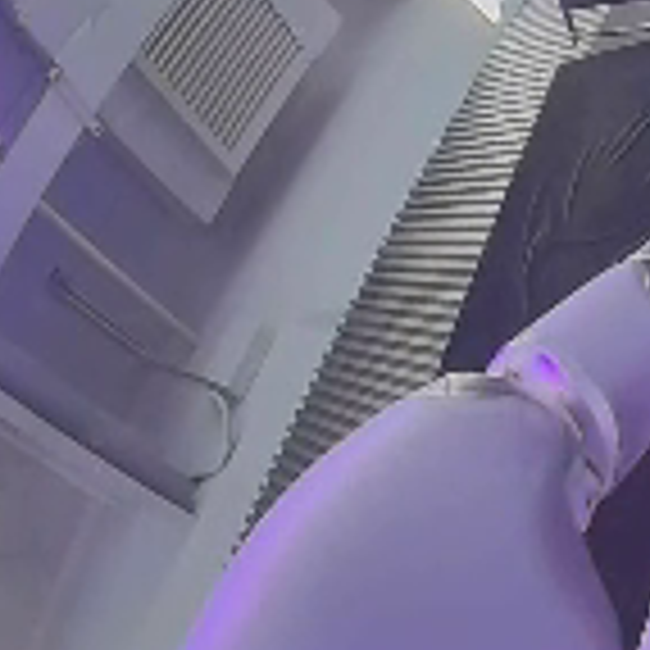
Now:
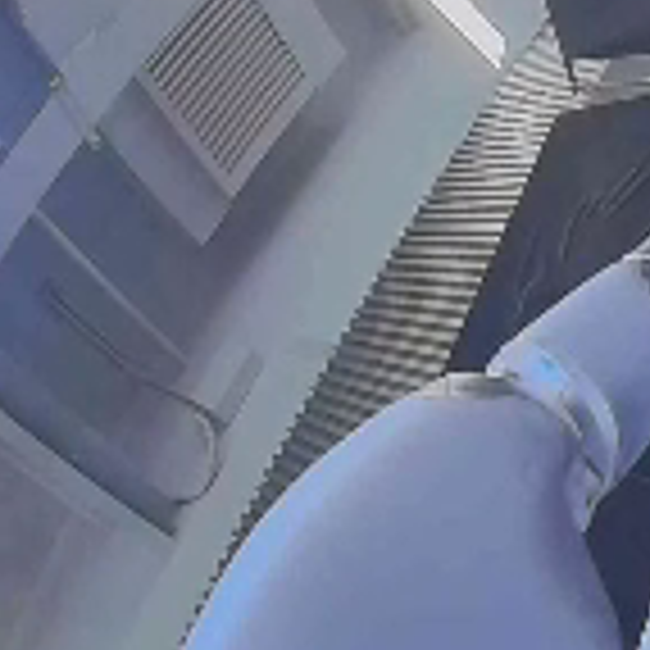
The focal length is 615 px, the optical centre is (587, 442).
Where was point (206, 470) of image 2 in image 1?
[223, 445]
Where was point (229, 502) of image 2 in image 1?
[245, 478]
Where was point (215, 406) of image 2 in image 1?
[229, 382]
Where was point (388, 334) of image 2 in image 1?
[397, 296]
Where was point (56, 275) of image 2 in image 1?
[64, 264]
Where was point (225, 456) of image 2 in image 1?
[240, 431]
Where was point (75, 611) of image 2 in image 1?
[99, 596]
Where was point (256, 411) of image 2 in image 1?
[270, 382]
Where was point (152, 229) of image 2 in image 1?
[157, 212]
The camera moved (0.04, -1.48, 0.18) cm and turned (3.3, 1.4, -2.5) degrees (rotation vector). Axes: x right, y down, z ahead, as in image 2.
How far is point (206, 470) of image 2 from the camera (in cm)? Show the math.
In image 1: (223, 445)
Lens distortion: too large to triangulate
Depth by eye ≈ 173.0 cm
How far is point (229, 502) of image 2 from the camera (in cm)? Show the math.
In image 1: (245, 478)
Lens distortion: too large to triangulate
Depth by eye ≈ 160.0 cm
